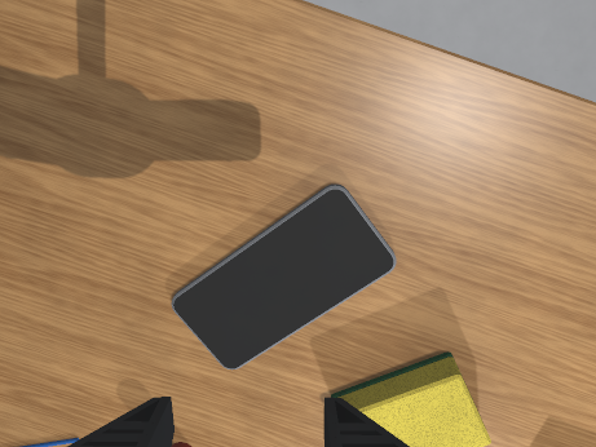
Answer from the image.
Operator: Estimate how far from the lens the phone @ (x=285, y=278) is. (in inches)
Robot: about 14.8 inches
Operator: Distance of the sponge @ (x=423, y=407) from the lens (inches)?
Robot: about 14.8 inches
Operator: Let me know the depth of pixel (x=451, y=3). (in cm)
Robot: about 114.2 centimeters
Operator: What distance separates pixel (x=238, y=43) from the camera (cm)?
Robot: about 33.4 centimeters
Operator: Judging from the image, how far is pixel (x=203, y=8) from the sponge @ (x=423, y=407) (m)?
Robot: about 0.310 meters
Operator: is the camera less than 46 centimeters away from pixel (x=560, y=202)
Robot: yes
